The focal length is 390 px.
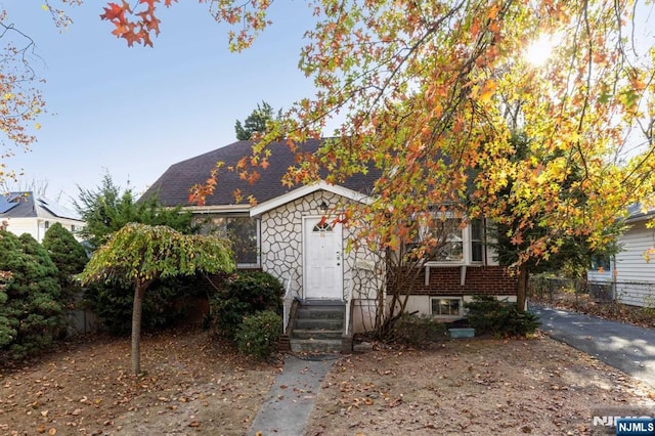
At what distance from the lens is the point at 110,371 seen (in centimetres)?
709

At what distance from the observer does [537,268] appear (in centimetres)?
974

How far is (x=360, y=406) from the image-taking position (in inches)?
217

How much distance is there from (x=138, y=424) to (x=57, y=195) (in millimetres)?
37610

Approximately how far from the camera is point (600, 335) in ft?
31.0

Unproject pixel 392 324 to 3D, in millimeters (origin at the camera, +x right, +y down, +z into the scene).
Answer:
(1509, 2483, 9039)

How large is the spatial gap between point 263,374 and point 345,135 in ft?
15.5

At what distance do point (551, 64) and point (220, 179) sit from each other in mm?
10508

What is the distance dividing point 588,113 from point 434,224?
13.5 feet

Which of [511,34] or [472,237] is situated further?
[472,237]

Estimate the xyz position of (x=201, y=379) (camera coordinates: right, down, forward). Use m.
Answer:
(-2.22, 2.83, 6.83)

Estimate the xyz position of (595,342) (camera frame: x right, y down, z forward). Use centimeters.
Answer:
(598, 278, 870)

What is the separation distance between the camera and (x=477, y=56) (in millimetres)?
3166

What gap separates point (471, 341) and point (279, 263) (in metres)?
5.13

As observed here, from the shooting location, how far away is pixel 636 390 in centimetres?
579

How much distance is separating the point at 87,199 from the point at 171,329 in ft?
13.9

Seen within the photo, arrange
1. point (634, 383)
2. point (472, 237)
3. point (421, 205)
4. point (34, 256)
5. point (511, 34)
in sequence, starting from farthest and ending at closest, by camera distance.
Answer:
point (472, 237) > point (34, 256) > point (634, 383) > point (511, 34) > point (421, 205)

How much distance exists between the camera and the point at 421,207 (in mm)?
3701

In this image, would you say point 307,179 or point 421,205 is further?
point 307,179

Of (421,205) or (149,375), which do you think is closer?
(421,205)

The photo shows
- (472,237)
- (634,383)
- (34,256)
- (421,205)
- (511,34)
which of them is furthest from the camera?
(472,237)

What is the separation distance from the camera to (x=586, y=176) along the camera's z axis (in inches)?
168

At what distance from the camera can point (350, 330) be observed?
28.3ft
